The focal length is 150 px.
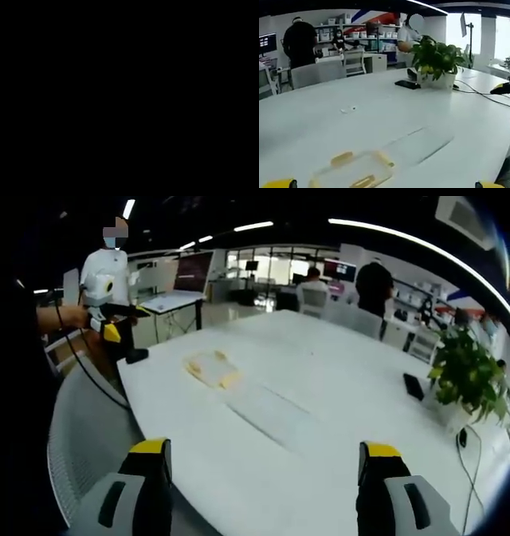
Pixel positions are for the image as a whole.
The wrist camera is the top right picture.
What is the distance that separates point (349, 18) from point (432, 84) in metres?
5.982

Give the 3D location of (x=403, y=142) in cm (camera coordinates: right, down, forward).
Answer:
(5.6, 14.2, 42.7)

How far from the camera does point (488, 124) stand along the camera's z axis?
50.6 cm

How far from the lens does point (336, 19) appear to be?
5.472m

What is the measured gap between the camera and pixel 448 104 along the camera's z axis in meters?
0.700

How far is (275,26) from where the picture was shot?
162.06 inches

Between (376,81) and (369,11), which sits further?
(369,11)

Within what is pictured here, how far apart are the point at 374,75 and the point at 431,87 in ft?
1.680

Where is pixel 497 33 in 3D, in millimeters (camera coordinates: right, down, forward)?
(4058, -2379, 4138)

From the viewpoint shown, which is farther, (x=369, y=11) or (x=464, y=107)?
(x=369, y=11)

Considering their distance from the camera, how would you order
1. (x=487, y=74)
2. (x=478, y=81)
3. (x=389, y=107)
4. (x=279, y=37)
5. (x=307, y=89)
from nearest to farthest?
(x=389, y=107), (x=307, y=89), (x=478, y=81), (x=487, y=74), (x=279, y=37)

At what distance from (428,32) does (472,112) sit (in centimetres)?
704.1

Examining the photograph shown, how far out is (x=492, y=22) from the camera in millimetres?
4214

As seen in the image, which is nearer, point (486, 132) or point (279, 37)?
point (486, 132)

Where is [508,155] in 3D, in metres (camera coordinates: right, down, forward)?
(0.384, 0.177, 0.326)

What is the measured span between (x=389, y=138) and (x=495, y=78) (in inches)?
65.33

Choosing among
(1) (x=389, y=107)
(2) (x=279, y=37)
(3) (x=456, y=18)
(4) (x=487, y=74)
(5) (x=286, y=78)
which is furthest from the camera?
(3) (x=456, y=18)

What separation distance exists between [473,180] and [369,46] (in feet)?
17.570

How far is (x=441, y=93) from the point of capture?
33.72 inches

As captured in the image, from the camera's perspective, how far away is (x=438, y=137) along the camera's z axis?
45.0 centimetres

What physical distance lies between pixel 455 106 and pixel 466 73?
1029 millimetres

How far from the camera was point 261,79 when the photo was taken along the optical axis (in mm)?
1667

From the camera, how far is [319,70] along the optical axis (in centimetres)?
115.2
